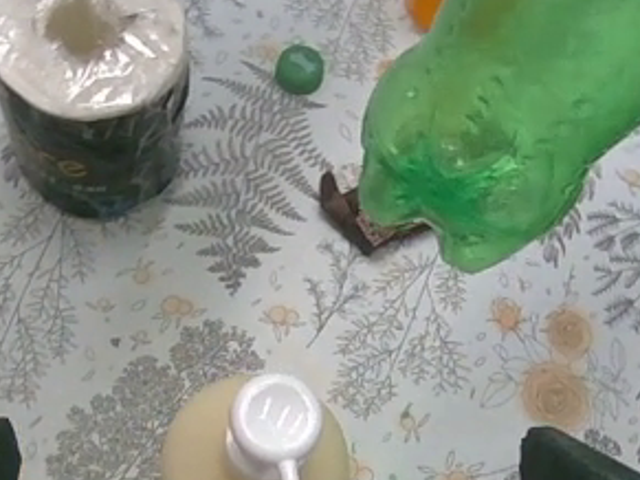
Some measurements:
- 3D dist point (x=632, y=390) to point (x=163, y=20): 329 millimetres
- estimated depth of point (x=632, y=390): 500 millimetres
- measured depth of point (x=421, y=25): 584 millimetres
